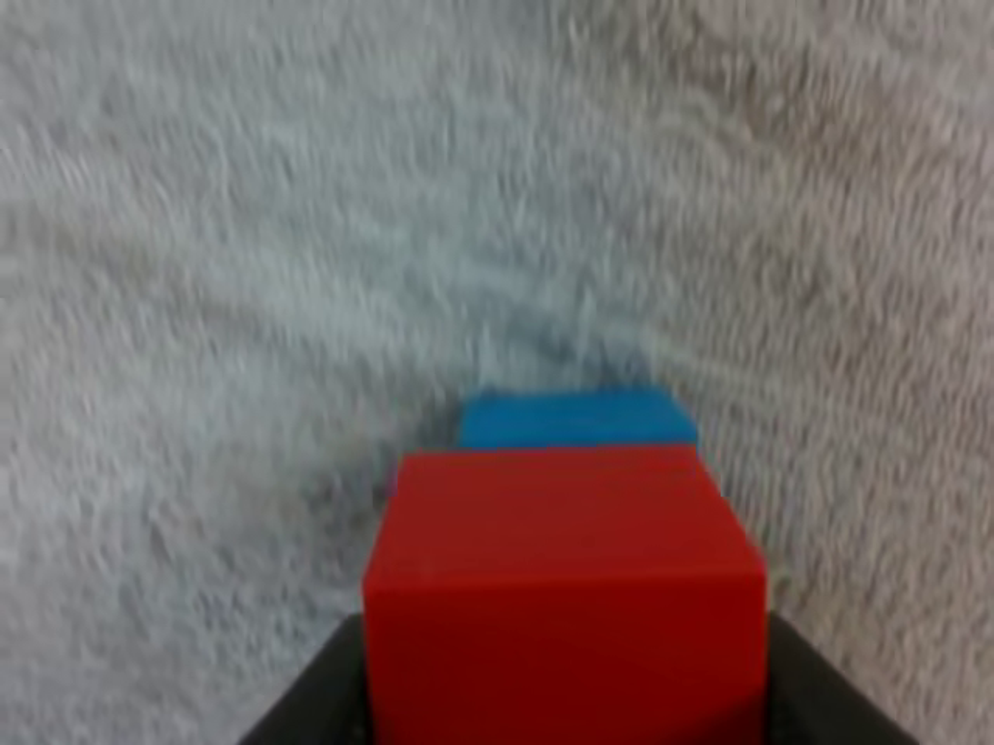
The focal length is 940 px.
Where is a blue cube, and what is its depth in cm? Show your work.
Location: (575, 421)
Opposite edges: (459, 420), (686, 415)
Apparent size = √((686 − 459)² + (420 − 415)²) = 227 px
Physical size ≈ 4.1 cm
Distance = focal length × physical size / apparent size = 940 × 4.1 / 227 = 17.0 cm
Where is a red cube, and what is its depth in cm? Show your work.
Location: (567, 582)
Opposite edges: (364, 595), (764, 595)
Apparent size = 764 − 364 = 400 px
Physical size ≈ 3.8 cm
Distance = focal length × physical size / apparent size = 940 × 3.8 / 400 = 8.9 cm
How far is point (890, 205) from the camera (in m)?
0.18
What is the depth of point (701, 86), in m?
0.18
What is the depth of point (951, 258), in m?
0.18
